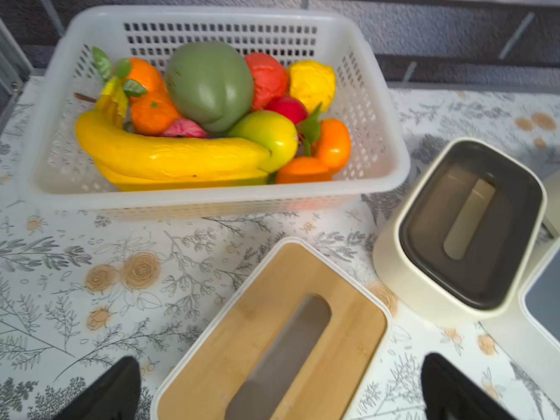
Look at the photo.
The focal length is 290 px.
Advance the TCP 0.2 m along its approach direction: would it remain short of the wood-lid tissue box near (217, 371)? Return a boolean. False
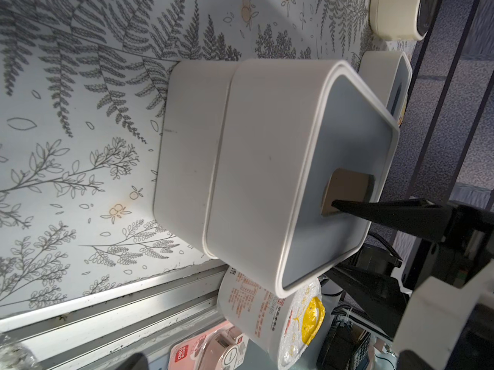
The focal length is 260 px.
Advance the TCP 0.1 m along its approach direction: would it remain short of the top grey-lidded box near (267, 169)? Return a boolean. False
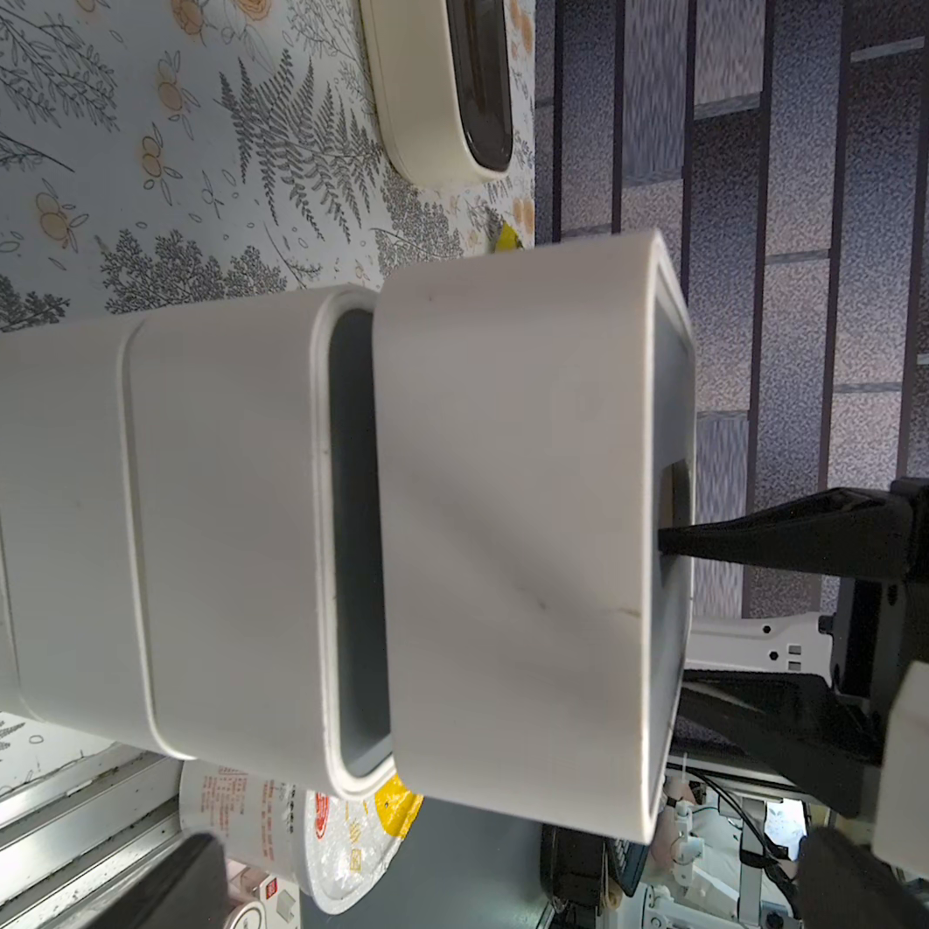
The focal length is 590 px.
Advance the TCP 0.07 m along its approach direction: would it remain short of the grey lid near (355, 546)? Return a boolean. False
